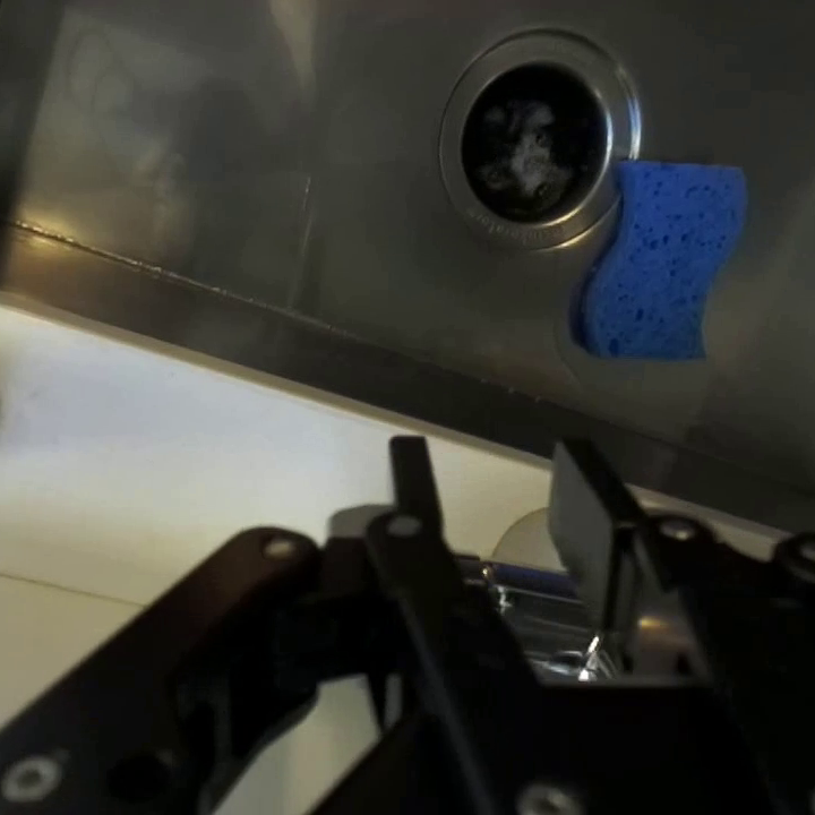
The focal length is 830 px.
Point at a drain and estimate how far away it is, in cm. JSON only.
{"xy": [538, 128], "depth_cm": 46.0}
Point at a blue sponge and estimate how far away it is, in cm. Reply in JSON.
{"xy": [637, 309], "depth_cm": 47.5}
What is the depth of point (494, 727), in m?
0.078
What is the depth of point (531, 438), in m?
0.444
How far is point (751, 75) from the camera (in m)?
0.467
